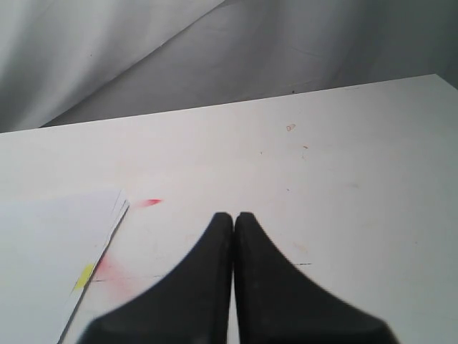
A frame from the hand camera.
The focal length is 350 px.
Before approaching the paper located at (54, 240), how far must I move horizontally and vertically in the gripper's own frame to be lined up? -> left: 20.3 cm and down: 16.4 cm
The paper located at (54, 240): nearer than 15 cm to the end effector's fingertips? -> no
